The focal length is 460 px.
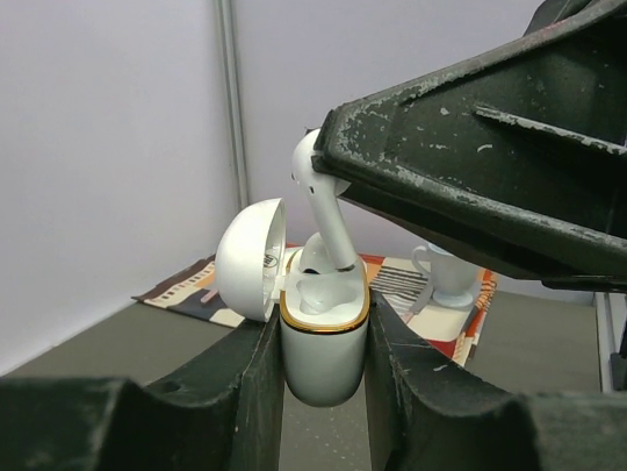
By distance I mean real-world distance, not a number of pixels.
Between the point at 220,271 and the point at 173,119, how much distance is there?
82.1 centimetres

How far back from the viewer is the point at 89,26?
0.694 m

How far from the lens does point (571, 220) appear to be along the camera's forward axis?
108 millimetres

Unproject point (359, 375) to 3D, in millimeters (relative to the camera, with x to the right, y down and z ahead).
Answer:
(12, 36, 118)

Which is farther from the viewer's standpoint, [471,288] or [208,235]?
[208,235]

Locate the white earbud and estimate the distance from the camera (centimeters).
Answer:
(317, 213), 10.0 centimeters

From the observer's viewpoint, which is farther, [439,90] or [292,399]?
[292,399]

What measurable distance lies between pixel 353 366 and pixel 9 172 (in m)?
0.670

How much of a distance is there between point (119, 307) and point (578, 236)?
797 millimetres

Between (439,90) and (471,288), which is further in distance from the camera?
(471,288)

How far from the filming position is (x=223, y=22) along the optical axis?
0.929 m

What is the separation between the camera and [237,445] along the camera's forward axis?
0.212ft

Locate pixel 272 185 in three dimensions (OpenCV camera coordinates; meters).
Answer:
(-0.091, -0.111, 1.015)

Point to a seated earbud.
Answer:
(314, 297)

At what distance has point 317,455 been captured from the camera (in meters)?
0.459

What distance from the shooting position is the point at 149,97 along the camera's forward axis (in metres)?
0.807

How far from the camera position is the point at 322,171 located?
0.316ft

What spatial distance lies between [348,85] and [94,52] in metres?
0.433

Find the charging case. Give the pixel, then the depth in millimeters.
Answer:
(324,365), 110 millimeters

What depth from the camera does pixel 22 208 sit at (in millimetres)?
640
